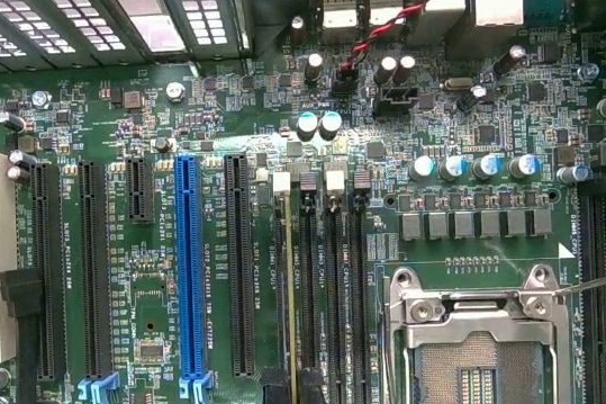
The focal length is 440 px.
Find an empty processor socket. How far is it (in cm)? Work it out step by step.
Position in the image: (478, 375)
Edge pixels: (392, 371), (570, 367)
Apparent span = sqrt((570 - 392)^2 + (371 - 367)^2) = 178 px
Real span ≈ 7.3 cm
Distance = focal length * real span / apparent span = 440 * 7.3 / 178 = 18.0 cm
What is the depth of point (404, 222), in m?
0.179
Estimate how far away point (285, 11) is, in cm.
17.8
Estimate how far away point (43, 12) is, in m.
0.148
